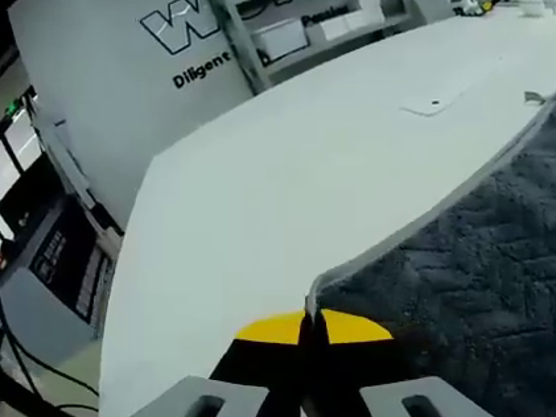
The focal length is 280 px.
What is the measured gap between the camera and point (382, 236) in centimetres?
18.8

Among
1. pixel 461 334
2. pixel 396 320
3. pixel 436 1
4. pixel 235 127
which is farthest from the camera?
pixel 436 1

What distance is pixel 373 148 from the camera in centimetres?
28.5

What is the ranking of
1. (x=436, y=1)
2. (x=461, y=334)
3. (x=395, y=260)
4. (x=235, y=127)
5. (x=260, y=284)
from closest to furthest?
(x=461, y=334) → (x=395, y=260) → (x=260, y=284) → (x=235, y=127) → (x=436, y=1)

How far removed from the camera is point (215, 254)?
0.264 metres

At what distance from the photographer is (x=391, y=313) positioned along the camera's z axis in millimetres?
137

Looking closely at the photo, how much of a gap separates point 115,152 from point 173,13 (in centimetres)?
126.4

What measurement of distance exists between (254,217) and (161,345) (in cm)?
15.5

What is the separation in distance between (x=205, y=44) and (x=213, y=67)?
0.750 ft

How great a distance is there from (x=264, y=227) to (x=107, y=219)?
2411 mm

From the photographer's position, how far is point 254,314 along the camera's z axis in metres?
0.187

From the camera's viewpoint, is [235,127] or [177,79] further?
[177,79]

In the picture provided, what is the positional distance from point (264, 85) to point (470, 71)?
162.9 cm

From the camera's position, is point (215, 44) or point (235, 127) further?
point (215, 44)

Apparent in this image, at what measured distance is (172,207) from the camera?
0.410 m

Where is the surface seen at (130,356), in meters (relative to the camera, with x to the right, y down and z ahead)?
(-0.137, 0.134, 0.201)

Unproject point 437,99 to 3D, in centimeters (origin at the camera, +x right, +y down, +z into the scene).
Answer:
(21.1, -14.5, 30.9)

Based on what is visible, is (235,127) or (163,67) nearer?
(235,127)

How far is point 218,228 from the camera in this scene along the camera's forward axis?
0.298 meters

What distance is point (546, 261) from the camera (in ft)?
0.331

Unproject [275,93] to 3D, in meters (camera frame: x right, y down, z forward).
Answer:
(-0.013, -0.324, 0.742)

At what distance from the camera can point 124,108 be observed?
6.520 feet

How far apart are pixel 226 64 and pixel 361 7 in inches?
50.70
